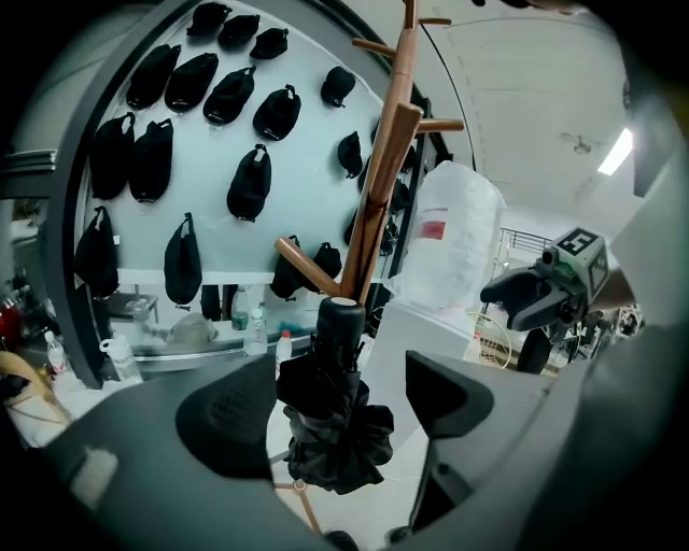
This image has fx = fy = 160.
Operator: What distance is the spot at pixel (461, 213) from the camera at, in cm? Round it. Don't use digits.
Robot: Forty centimetres.
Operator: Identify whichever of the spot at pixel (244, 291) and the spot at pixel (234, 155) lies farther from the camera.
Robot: The spot at pixel (244, 291).
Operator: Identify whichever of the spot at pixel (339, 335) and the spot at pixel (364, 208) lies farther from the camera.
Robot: The spot at pixel (364, 208).
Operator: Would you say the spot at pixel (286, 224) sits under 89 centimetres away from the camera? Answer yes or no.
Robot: Yes.
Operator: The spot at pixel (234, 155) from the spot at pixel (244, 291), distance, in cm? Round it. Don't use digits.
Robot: Fifty-nine centimetres.
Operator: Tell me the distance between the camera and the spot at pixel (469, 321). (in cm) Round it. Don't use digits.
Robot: Forty-eight centimetres.
